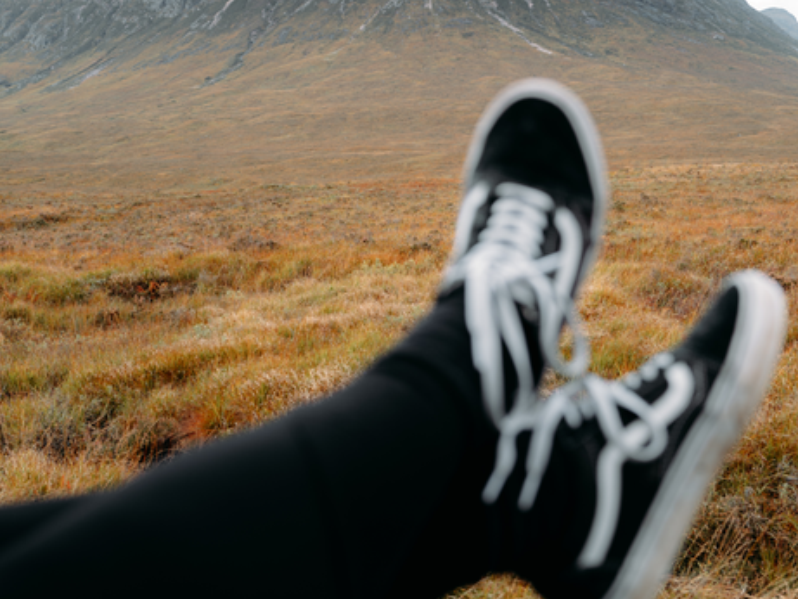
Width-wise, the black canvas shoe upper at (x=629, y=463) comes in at 12 centimeters.
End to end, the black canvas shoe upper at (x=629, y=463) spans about 24 centimeters.
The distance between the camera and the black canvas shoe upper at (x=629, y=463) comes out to 48 centimeters.
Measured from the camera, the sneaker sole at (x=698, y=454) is 50 centimeters away.
